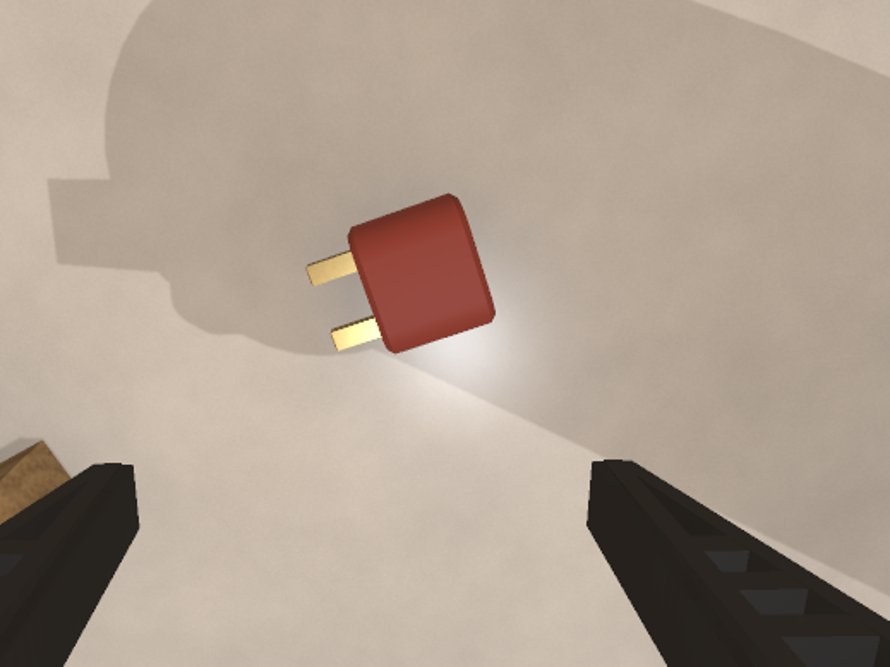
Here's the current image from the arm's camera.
To line the gripper up with the spot at pixel (813,254), it needs to move six inches right.
The plug lies to the gripper's right.
The along-axis distance from the fingertips to the plug works out to four inches.
